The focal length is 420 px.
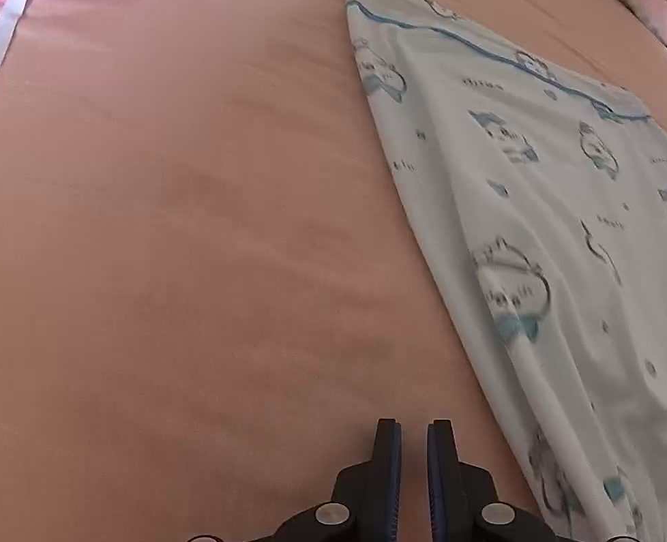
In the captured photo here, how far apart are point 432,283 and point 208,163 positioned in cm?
10.0

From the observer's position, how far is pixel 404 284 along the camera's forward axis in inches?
6.25

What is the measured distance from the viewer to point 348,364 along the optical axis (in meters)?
0.140

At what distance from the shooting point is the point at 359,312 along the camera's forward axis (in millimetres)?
150

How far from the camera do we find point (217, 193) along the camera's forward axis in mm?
154

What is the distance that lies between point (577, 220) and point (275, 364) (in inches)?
6.43

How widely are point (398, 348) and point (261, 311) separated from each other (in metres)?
0.050

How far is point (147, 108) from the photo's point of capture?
0.162 m

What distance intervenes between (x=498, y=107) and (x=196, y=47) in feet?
0.546

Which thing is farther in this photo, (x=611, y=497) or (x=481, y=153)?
(x=481, y=153)

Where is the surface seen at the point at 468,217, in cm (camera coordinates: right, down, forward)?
(5.4, -2.3, 16.5)

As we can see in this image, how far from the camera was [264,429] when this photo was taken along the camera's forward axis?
0.124 meters

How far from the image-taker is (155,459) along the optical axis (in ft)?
0.368

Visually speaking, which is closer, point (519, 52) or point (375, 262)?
point (375, 262)

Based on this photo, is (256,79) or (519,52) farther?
(519,52)

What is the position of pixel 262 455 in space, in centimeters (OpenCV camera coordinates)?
(-2.4, 5.6, 12.1)

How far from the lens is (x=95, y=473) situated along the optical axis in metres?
0.105

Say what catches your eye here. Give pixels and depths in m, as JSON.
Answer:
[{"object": "white garment", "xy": [587, 266], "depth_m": 0.174}, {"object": "pink bed", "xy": [145, 266], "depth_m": 0.136}]
